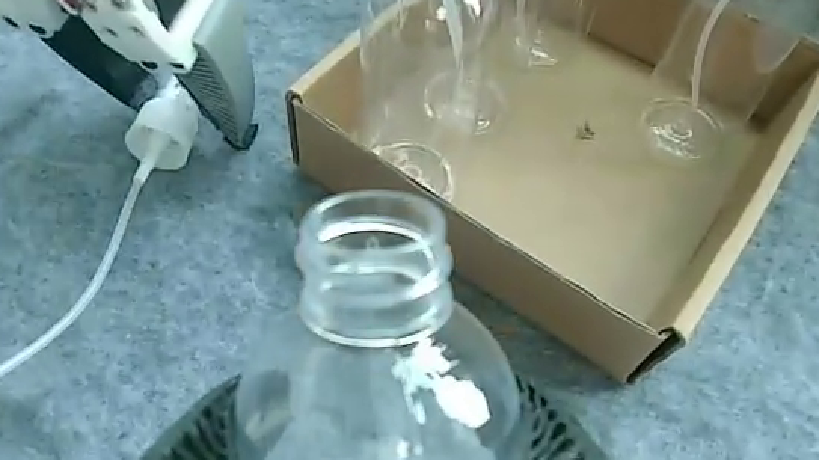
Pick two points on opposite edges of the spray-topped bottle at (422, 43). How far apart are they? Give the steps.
Physical size ~ 3.9 cm
Edges: (362, 47), (482, 41)
Apparent size = sqrt((482 - 362)**2 + (47 - 41)**2) = 120 px
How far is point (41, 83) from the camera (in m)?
0.282
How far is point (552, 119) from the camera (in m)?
0.291
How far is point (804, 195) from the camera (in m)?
0.281
